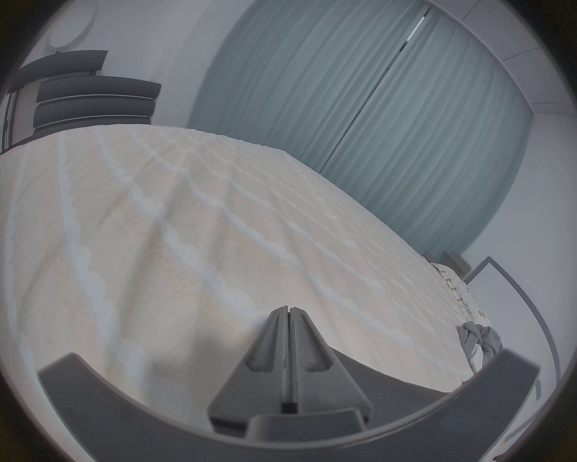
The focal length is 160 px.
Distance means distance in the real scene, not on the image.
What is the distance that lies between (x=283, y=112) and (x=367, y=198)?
1.035 metres

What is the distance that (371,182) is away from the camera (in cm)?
115.9

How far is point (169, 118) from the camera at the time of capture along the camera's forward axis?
3.933 ft

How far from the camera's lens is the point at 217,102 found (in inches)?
49.25

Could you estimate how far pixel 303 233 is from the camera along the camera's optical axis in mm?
240

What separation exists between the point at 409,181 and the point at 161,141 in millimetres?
1524

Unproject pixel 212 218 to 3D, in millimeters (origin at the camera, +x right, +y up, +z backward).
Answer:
(-82, 14, -161)

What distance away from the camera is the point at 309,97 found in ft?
3.390

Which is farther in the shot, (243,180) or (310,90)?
(310,90)

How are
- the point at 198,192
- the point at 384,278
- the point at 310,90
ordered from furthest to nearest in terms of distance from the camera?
the point at 310,90
the point at 384,278
the point at 198,192

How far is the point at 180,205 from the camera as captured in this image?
14.8cm

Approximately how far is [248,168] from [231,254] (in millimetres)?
268

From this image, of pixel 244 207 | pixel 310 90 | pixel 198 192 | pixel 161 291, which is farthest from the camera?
pixel 310 90

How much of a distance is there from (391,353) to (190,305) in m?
0.214

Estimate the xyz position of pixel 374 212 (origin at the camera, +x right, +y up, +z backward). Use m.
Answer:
(0.758, 0.162, -1.248)

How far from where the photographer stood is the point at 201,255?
122mm

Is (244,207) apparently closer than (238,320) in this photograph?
No

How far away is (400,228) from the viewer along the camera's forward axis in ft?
4.006

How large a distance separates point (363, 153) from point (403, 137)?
14.60 inches

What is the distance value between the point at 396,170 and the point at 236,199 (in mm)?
1349

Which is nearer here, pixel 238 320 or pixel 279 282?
pixel 238 320

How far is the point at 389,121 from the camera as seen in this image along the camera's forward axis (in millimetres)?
924

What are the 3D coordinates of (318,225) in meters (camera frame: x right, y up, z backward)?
(0.058, 0.011, -0.294)
